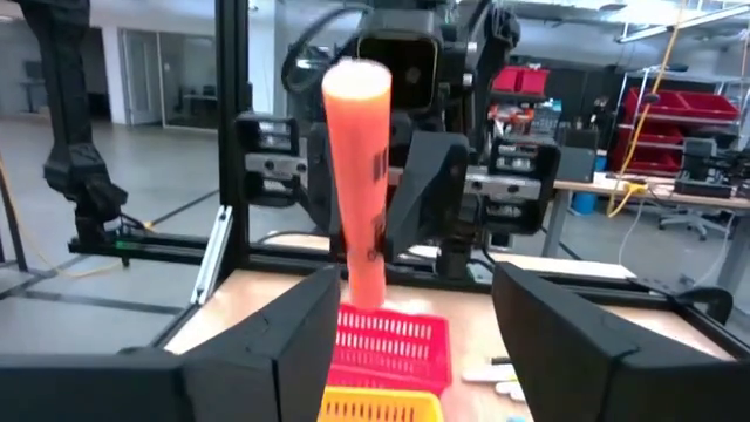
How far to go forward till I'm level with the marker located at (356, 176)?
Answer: approximately 0.8 inches
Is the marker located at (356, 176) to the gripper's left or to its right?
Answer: left
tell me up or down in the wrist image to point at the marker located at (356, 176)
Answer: up
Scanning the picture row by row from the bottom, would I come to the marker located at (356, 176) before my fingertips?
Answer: no
